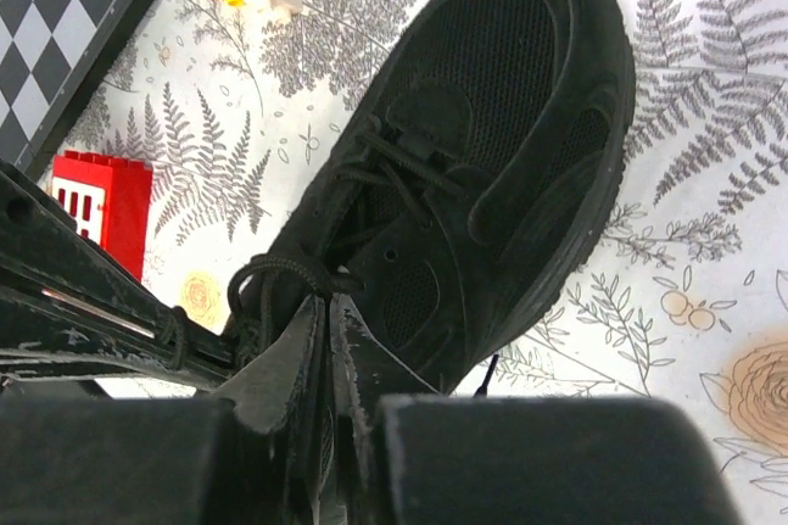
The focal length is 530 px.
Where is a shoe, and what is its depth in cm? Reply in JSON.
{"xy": [453, 208], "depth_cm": 17.5}
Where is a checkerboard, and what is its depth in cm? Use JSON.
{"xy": [16, 10], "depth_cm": 39.1}
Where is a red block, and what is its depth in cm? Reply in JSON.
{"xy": [101, 183], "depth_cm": 32.9}
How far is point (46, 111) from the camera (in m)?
0.38
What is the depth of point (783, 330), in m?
0.19
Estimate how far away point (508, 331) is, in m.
0.21
